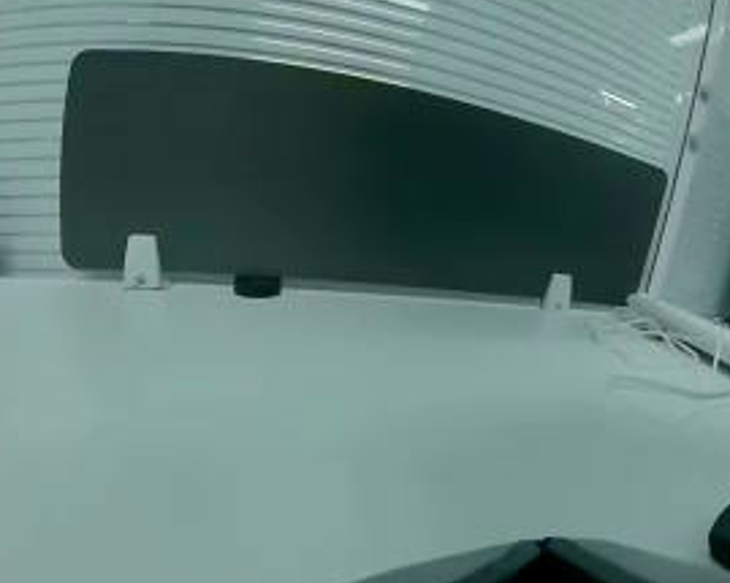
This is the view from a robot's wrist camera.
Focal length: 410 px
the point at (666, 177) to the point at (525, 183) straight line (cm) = 25.2
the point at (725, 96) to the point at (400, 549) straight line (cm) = 85.7
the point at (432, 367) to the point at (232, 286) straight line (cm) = 28.6
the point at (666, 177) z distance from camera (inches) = 20.1
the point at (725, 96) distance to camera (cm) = 51.8
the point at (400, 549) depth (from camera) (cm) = 16.0
